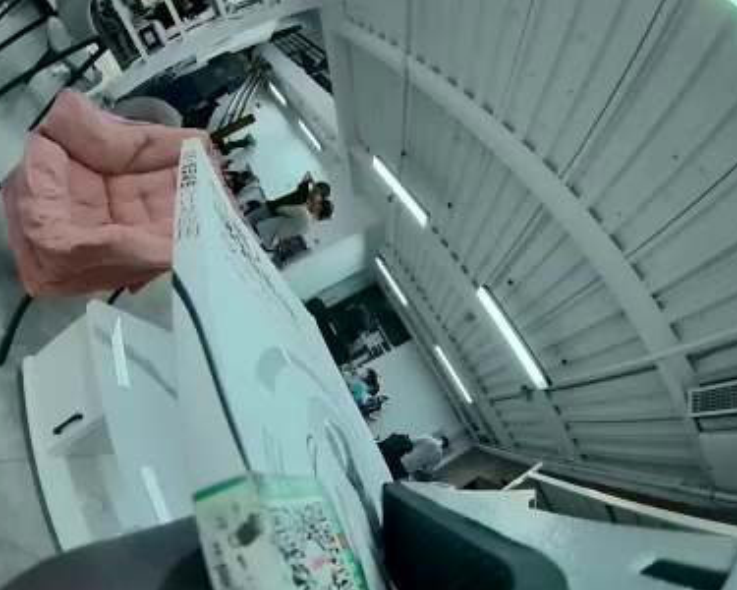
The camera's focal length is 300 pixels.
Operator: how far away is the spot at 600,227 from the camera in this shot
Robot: ~185.8 cm
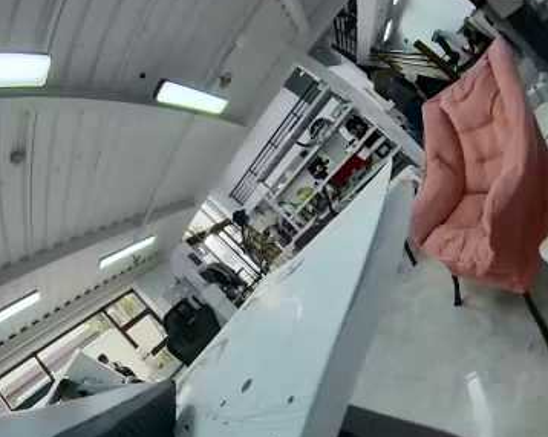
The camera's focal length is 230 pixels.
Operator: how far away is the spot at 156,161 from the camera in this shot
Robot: ~280.3 cm
